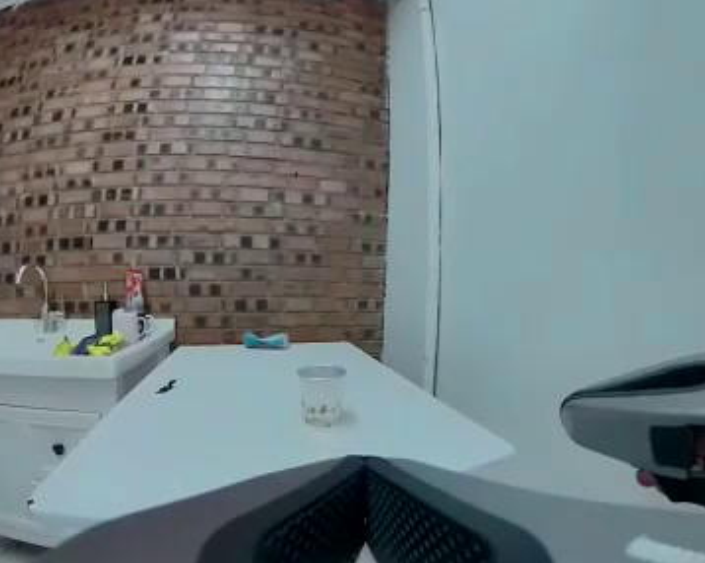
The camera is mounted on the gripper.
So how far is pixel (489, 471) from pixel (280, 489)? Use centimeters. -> Approximately 35.5 cm
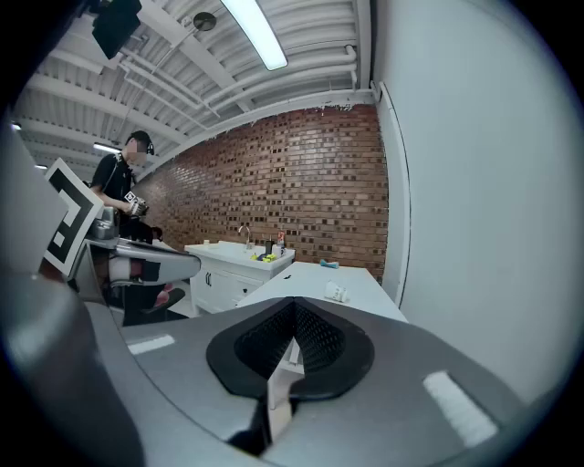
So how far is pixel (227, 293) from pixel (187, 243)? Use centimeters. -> Approximately 153.5 cm
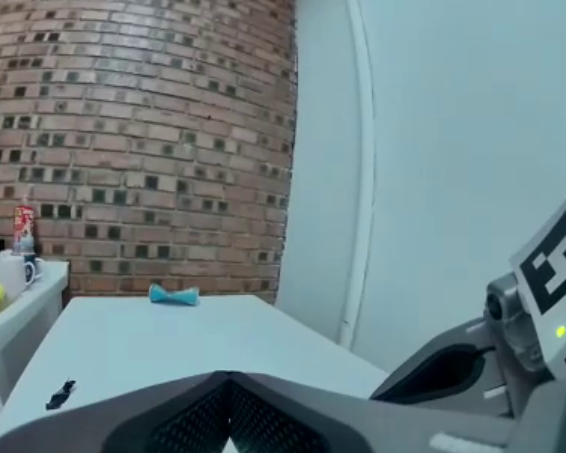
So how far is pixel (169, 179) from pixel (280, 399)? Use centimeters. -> Approximately 78.8 cm
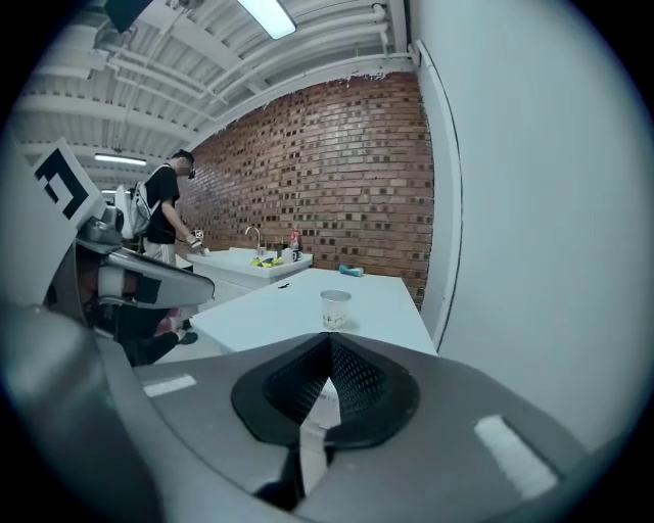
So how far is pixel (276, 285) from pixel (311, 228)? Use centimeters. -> Approximately 63.6 cm
